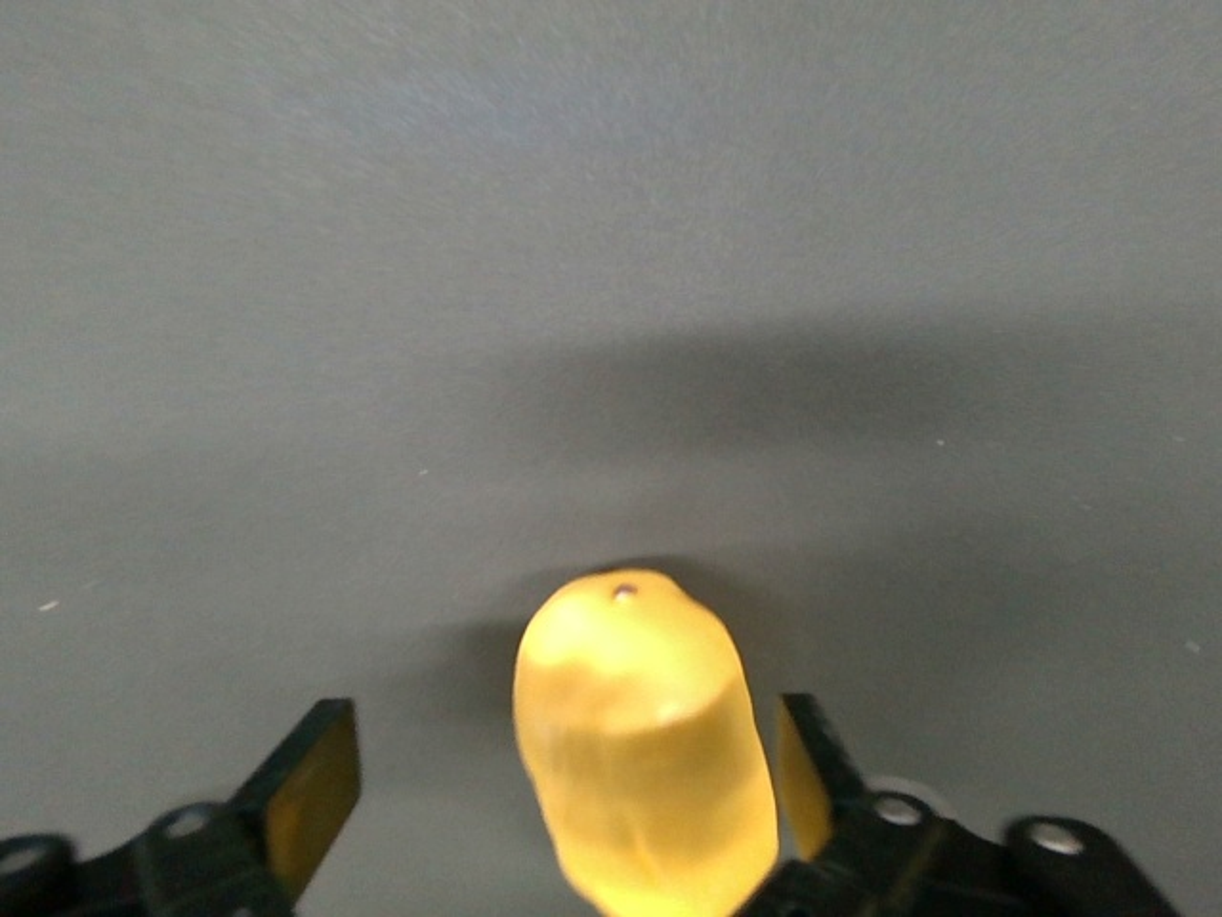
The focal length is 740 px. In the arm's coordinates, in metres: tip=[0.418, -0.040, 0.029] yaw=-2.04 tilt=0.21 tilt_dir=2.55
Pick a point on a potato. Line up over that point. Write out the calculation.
Potato: at (638, 738)
Going straight down, the gripper lands at: (570, 746)
Gap right in the image ≈ 0.015 m
Gap up in the image ≈ 0.008 m
Image right, in the arm's axes = (cos(yaw), sin(yaw)) = (cos(-2.04), sin(-2.04)) = (-0.452, -0.892)
Image up, in the arm's axes = (-sin(yaw), cos(yaw)) = (0.892, -0.452)
Move = gap right * image right + gap up * image up = 0.015 * (-0.452, -0.892) + 0.008 * (0.892, -0.452) = (0.000, -0.017) m
New position = tip + move = (0.418, -0.040) + (0.000, -0.017) = (0.418, -0.057) m
Distance to move = sqrt(0.000^2 + (-0.017)^2) = 0.017 m
Lined up before moving (within 0.02 m)? 0.017 < 0.02, so yes
